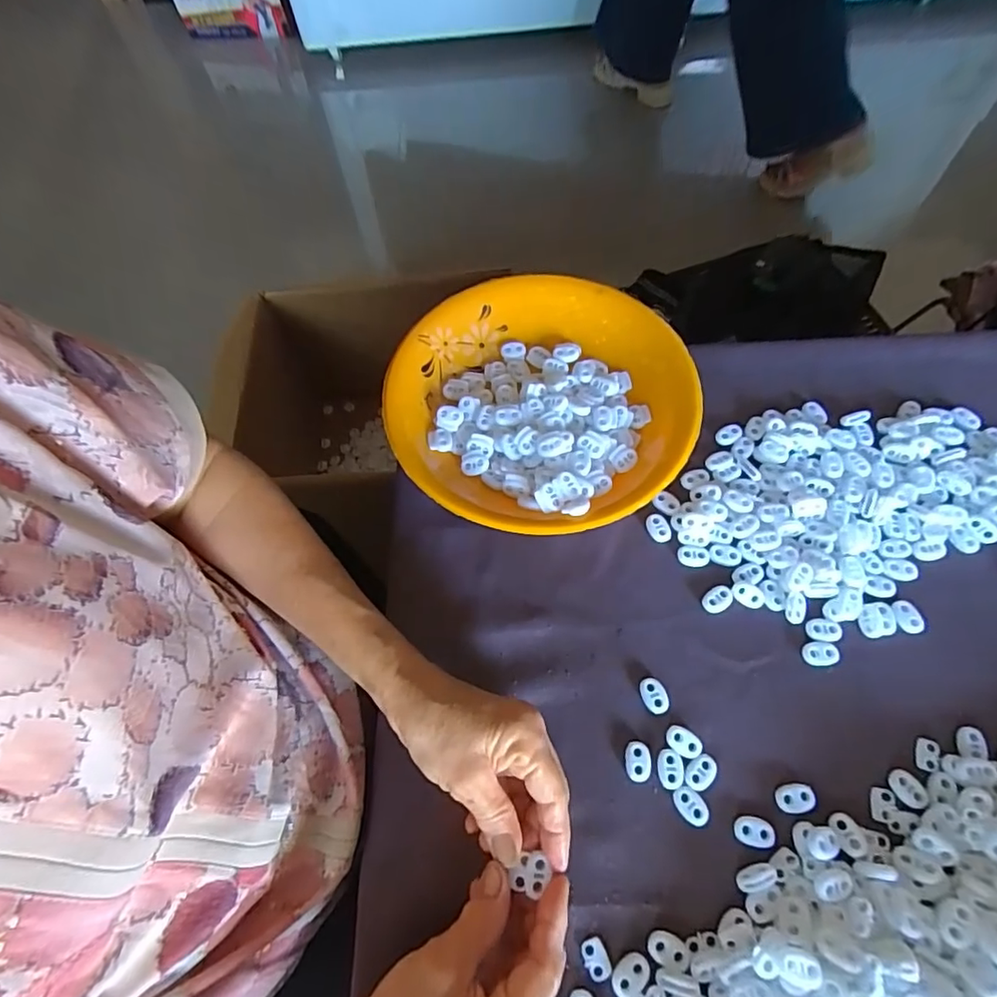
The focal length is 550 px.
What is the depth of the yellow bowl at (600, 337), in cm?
44.5
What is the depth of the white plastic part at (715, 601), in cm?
38.7
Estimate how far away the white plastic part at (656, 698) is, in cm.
36.2
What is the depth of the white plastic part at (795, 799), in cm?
33.0
